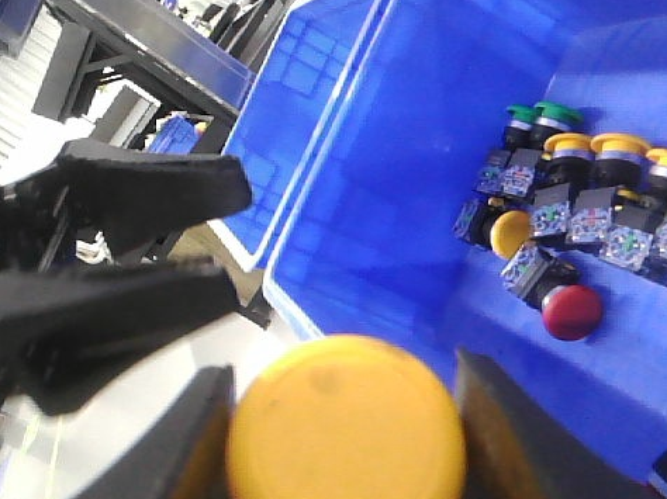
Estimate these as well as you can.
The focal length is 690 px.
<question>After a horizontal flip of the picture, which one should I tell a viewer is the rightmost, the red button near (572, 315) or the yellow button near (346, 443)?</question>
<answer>The yellow button.</answer>
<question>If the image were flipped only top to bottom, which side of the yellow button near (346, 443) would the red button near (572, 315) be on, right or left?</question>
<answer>Right.</answer>
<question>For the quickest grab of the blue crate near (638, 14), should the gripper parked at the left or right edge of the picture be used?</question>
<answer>Right.</answer>
